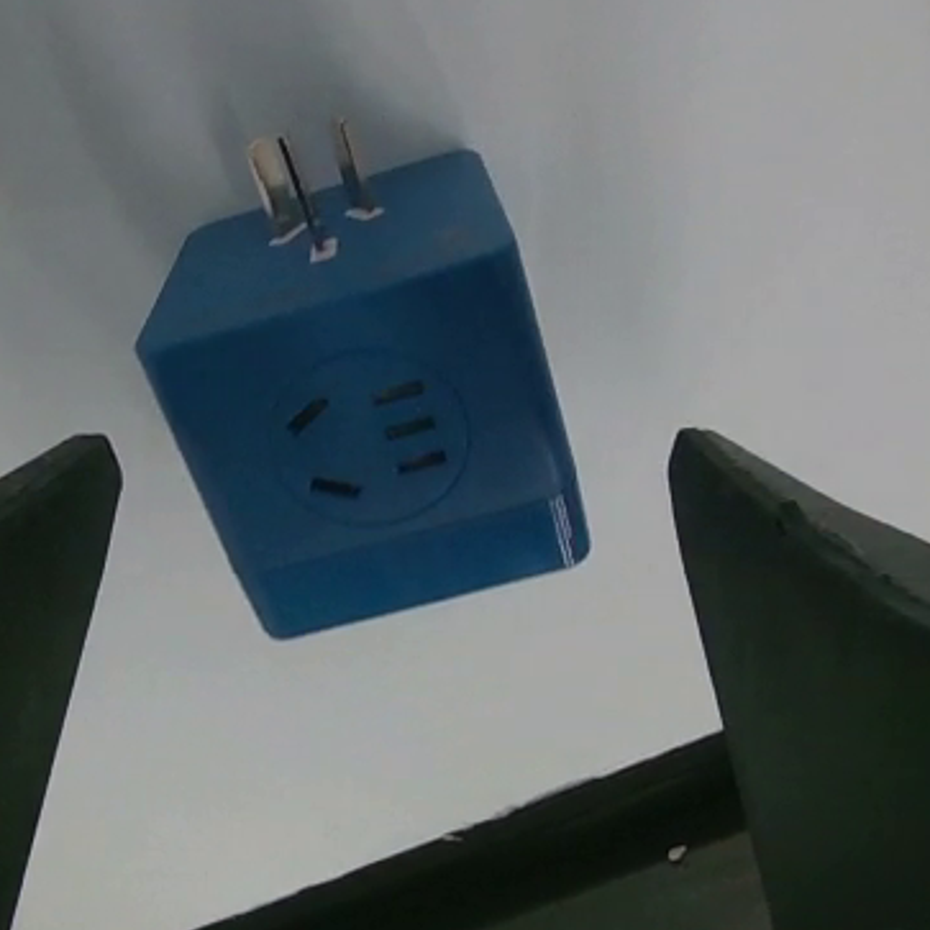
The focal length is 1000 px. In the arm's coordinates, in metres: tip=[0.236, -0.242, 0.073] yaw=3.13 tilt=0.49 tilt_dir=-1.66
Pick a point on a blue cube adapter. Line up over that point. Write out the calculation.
Blue cube adapter: pixel (344, 354)
Going straight down, the gripper lands at: (387, 436)
Error right in the picture ≈ -0.006 m
Error up in the picture ≈ 0.014 m
Picture right, in the arm's axes = (cos(yaw), sin(yaw)) = (cos(3.13), sin(3.13)) = (-1.000, 0.012)
Picture up, in the arm's axes = (-sin(yaw), cos(yaw)) = (-0.012, -1.000)
Move = error right × picture right + error up × picture up = -0.006 × (-1.000, 0.012) + 0.014 × (-0.012, -1.000) = (0.006, -0.014) m
New position = tip + move = (0.236, -0.242) + (0.006, -0.014) = (0.242, -0.256) m
Length of the move = √(0.006² + (-0.014)²) = 0.015 m
Already lined up (within 0.02 m)? 0.015 < 0.02, so yes
